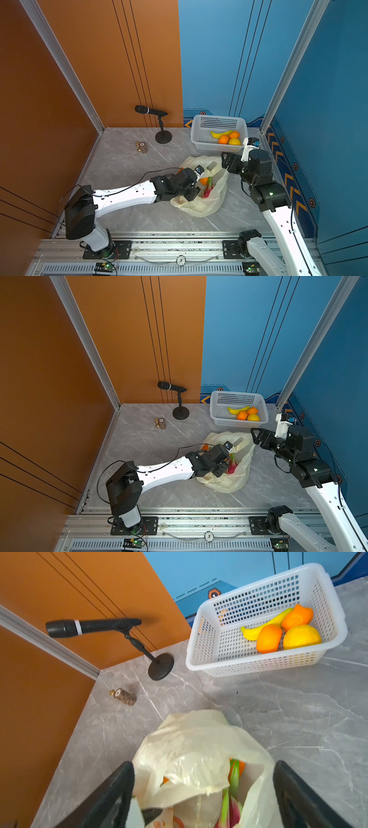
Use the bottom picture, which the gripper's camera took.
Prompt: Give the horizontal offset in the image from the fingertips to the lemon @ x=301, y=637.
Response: Right by 21.8 centimeters

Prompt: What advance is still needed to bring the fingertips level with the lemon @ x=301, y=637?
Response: Approx. 29.5 centimeters

